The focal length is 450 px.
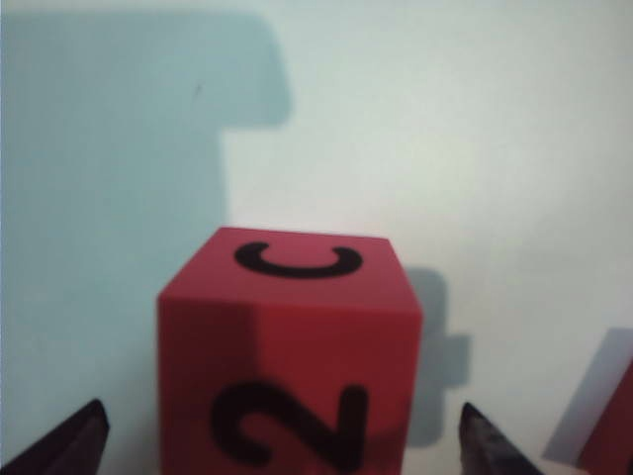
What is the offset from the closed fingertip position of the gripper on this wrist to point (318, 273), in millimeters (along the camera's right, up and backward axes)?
(8, 30, -8)

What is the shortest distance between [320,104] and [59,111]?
0.241 ft

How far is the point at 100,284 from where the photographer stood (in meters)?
0.140

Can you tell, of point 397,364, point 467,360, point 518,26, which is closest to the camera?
point 397,364

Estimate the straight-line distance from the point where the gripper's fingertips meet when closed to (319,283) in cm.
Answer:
2.9

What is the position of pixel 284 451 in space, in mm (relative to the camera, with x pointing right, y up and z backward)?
(-8, -44, -94)

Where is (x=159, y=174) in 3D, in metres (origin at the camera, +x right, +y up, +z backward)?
(-0.048, 0.019, -0.131)

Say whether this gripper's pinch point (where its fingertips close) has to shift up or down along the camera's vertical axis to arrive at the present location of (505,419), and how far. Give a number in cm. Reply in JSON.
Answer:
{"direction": "down", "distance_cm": 2.2}

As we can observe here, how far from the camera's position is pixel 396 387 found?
90 millimetres

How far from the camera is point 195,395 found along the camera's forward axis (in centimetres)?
9.1

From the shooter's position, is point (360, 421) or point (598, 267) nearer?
point (360, 421)

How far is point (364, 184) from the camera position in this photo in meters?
0.131

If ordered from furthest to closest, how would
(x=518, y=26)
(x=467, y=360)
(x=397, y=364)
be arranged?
(x=467, y=360), (x=518, y=26), (x=397, y=364)

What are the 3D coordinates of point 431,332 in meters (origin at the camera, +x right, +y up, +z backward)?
(0.034, -0.030, -0.143)

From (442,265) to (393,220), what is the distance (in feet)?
0.069

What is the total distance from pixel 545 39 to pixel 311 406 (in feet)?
0.364

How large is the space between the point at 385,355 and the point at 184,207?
0.252 ft

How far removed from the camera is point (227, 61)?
123 millimetres

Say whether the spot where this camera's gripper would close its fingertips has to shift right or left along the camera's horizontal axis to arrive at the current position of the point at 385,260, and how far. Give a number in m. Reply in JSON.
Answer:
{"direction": "right", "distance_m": 0.025}

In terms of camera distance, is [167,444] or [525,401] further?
[525,401]

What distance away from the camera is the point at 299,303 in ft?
0.286

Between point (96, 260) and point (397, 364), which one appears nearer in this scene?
point (397, 364)

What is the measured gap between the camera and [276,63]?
0.403 ft

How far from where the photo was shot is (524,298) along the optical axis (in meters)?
0.139

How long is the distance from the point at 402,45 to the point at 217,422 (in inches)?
4.08

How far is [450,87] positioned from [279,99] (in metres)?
0.047

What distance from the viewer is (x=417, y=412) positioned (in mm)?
150
